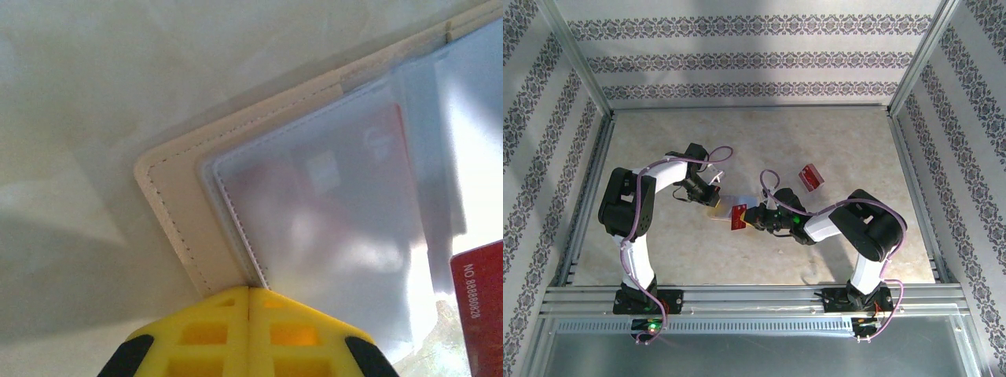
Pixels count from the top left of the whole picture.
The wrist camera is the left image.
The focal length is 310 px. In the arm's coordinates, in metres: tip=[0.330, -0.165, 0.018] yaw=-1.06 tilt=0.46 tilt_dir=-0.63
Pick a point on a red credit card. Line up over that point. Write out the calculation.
Red credit card: pixel (350, 176)
Where the gripper would land: (243, 296)
Error right in the image ≈ 0.031 m
Error up in the image ≈ 0.037 m
Image right, in the arm's axes = (cos(yaw), sin(yaw)) = (cos(-1.06), sin(-1.06)) = (0.489, -0.872)
Image up, in the arm's axes = (-sin(yaw), cos(yaw)) = (0.872, 0.489)
Move = error right · image right + error up · image up = 0.031 · (0.489, -0.872) + 0.037 · (0.872, 0.489) = (0.047, -0.009) m
Goal = tip + move = (0.330, -0.165) + (0.047, -0.009) = (0.377, -0.174) m
Length of the move = √(0.047² + (-0.009)²) = 0.048 m
Lined up already (within 0.02 m)? 0.048 ≥ 0.02, so no
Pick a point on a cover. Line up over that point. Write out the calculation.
Cover: pixel (177, 208)
Where the gripper would land: (243, 296)
Error right in the image ≈ -0.019 m
Error up in the image ≈ 0.031 m
Image right, in the arm's axes = (cos(yaw), sin(yaw)) = (cos(-1.06), sin(-1.06)) = (0.489, -0.872)
Image up, in the arm's axes = (-sin(yaw), cos(yaw)) = (0.872, 0.489)
Move = error right · image right + error up · image up = -0.019 · (0.489, -0.872) + 0.031 · (0.872, 0.489) = (0.018, 0.032) m
Goal = tip + move = (0.330, -0.165) + (0.018, 0.032) = (0.348, -0.133) m
Length of the move = √(0.018² + 0.032²) = 0.037 m
Lined up already (within 0.02 m)? 0.037 ≥ 0.02, so no
